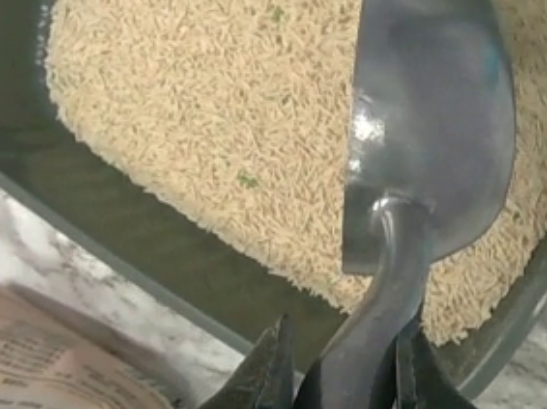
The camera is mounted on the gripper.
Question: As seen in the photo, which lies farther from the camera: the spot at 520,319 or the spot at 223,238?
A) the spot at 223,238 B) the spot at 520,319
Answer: A

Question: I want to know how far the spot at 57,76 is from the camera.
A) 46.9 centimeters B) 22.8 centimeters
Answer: A

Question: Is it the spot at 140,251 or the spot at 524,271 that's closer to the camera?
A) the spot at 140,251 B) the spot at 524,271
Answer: B

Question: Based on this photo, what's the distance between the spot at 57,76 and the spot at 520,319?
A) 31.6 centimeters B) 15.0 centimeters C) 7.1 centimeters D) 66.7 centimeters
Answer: A

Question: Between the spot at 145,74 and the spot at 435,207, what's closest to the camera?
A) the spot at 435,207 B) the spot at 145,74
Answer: A

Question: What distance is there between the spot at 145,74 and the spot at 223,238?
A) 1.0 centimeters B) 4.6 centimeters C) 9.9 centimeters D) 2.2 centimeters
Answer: C

